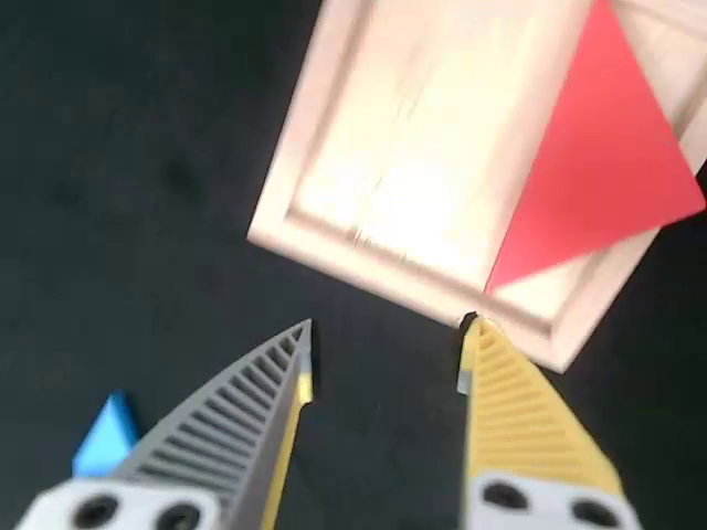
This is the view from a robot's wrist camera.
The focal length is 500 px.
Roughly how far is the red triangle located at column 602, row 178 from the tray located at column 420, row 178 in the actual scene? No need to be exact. 2 inches
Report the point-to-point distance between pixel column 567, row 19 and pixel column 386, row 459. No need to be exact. 7 inches
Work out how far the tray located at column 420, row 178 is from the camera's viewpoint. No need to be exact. 6 inches
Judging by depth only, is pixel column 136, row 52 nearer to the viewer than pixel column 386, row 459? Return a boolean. True
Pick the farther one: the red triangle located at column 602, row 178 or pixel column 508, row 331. Pixel column 508, row 331
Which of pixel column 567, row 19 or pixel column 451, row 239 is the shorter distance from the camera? Pixel column 567, row 19
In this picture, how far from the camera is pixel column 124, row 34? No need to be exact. 6 inches
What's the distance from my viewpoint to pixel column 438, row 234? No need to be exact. 7 inches
